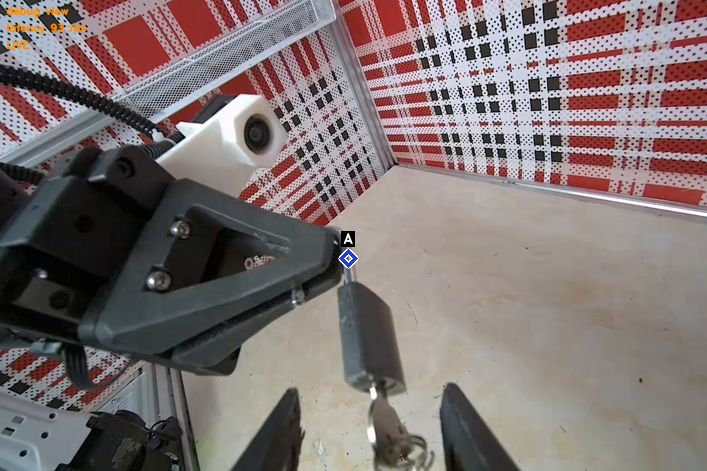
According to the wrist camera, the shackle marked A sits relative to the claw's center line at 3 centimetres up.
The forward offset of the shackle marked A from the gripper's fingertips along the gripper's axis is 3 centimetres.
